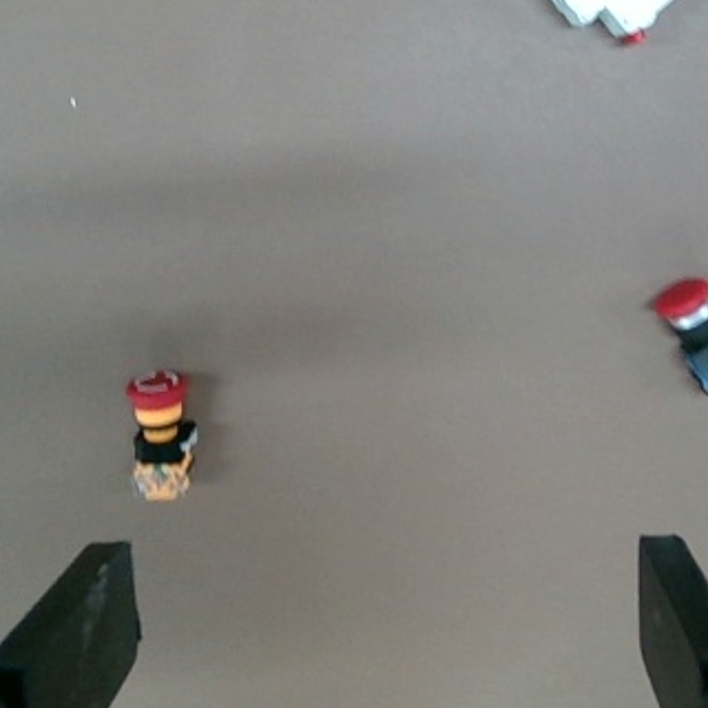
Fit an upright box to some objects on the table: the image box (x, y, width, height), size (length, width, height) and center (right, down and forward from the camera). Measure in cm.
1. toy figurine: [126, 369, 71, 133], [7.9, 3.6, 3.4], [-12.1, 5.0, 58.8] cm

